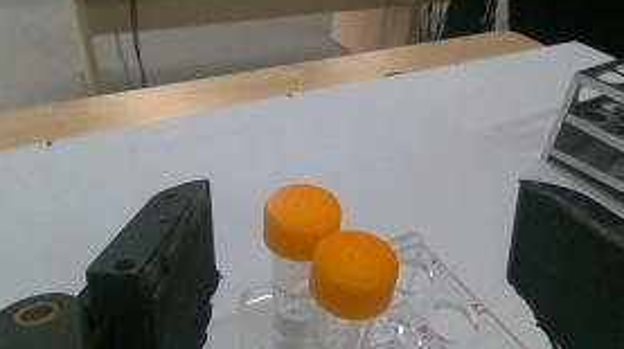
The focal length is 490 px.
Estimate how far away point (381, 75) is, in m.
0.534
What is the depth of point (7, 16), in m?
2.430
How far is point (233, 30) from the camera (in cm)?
240.4
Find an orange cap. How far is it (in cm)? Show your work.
Location: (354, 271)
Edge pixels: (345, 318), (362, 232)
Size in pixels = sqrt((362 - 345)^2 + (318 - 232)^2) = 88 px
Physical size ≈ 2.2 cm
Depth = focal length * physical size / size in pixels = 490 * 2.2 / 88 = 12.2 cm
